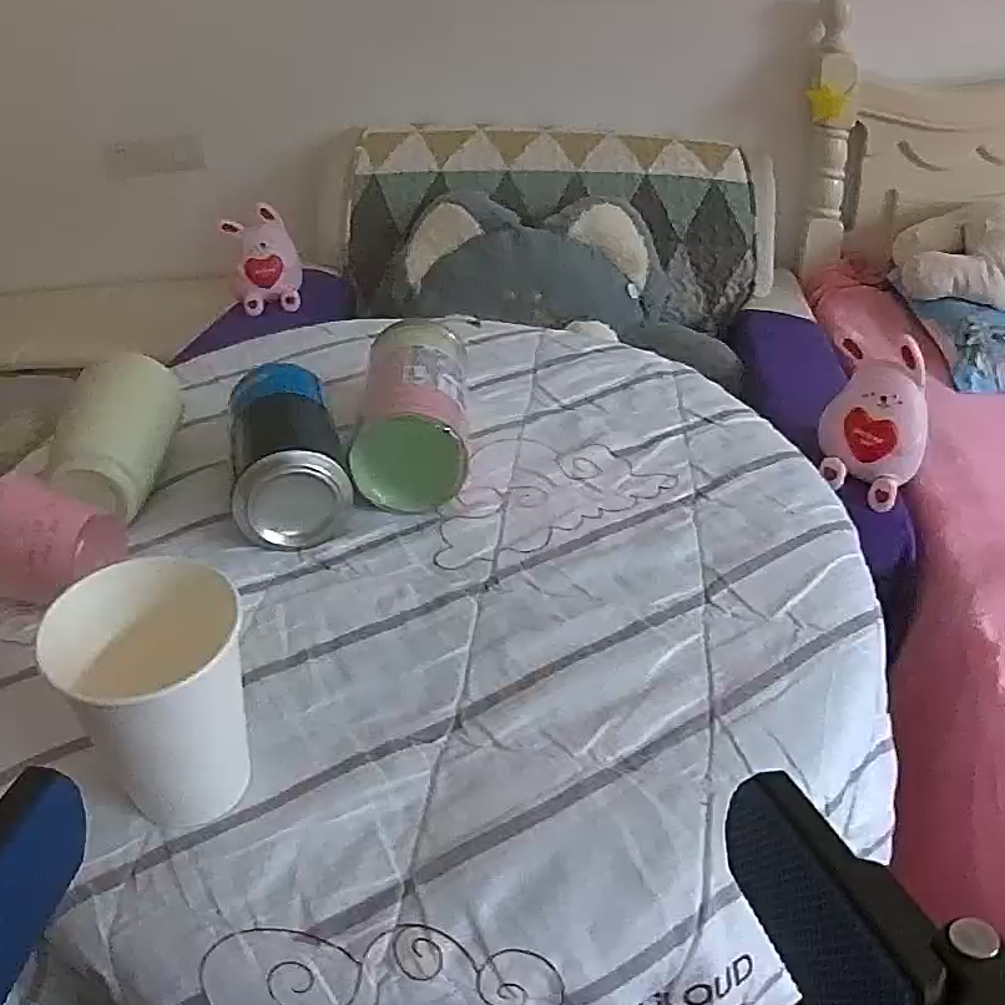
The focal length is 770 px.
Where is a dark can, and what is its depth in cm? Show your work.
Location: (293, 490)
Edges: (231, 457), (339, 454)
Apparent span = √((339 − 231)² + (457 − 454)²) = 108 px
Real span ≈ 5.8 cm
Distance from the camera = focal length × real span ÷ apparent span = 770 × 5.8 ÷ 108 = 41.4 cm
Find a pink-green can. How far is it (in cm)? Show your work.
Location: (412, 456)
Edges: (359, 415), (465, 415)
Apparent span = 465 − 359 = 106 px
Real span ≈ 5.8 cm
Distance from the camera = focal length × real span ÷ apparent span = 770 × 5.8 ÷ 106 = 42.1 cm
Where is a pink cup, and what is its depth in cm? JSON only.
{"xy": [38, 541], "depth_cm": 35.7}
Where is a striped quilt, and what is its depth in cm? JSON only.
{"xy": [466, 924], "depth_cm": 24.3}
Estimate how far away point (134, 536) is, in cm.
43.2
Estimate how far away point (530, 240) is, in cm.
102.7
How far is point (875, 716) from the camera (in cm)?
32.1
